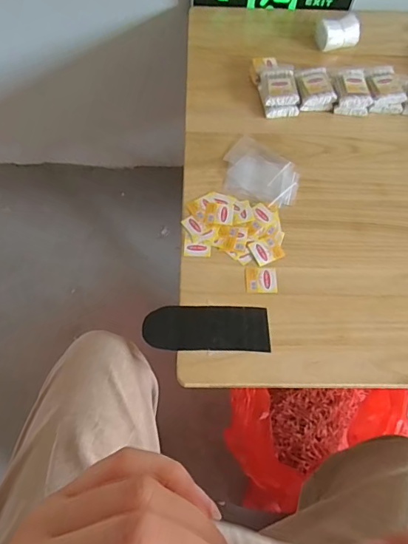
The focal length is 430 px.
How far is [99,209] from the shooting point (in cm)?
125.9

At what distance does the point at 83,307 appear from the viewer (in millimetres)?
1143

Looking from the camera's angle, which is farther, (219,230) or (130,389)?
(219,230)

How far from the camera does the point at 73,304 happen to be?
114.0cm

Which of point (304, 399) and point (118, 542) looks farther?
point (304, 399)

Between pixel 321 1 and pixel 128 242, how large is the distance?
0.728 m

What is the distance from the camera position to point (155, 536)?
0.416ft

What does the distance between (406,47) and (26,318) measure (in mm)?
1062

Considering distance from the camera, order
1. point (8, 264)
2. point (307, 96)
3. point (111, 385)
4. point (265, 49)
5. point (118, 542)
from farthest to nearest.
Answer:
point (8, 264)
point (265, 49)
point (307, 96)
point (111, 385)
point (118, 542)

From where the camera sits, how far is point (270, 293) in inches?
23.65

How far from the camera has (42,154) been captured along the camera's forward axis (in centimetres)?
129.0

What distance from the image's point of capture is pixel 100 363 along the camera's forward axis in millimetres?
543

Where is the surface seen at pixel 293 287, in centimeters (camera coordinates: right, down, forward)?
(12.7, 2.1, 60.6)

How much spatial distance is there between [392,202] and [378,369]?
0.905 feet

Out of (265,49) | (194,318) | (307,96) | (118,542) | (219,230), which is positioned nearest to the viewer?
(118,542)

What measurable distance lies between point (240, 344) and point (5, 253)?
863mm

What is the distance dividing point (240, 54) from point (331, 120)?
0.240 m

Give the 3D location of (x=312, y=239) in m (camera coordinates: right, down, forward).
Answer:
(0.163, -0.048, 0.643)

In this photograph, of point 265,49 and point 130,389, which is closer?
point 130,389

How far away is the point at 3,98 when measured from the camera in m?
1.195

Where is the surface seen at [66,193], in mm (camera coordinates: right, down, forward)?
(-411, -236, 1280)

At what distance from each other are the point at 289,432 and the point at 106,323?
1.790ft

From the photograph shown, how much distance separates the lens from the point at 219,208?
65.9cm
